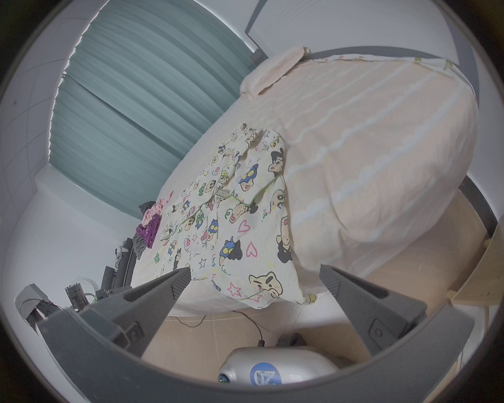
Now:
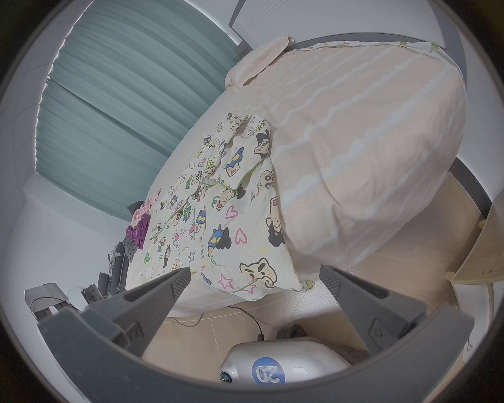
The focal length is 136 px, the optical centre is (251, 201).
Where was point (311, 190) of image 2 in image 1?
[320, 212]
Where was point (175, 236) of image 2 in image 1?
[187, 241]
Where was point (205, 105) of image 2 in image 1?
[220, 110]
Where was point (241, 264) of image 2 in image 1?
[250, 276]
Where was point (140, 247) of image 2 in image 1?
[149, 246]
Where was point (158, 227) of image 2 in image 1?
[169, 230]
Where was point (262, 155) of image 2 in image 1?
[276, 173]
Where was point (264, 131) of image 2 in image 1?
[279, 150]
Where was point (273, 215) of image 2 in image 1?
[283, 233]
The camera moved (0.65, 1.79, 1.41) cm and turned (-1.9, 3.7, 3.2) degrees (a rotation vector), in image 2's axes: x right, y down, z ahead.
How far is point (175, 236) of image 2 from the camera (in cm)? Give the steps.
Same point in image 1: (187, 241)
Lens distortion: too large to triangulate
Estimated depth ≈ 33.9 cm
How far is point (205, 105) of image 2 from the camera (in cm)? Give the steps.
Same point in image 1: (220, 110)
Lens distortion: too large to triangulate
Estimated depth ≈ 133.0 cm
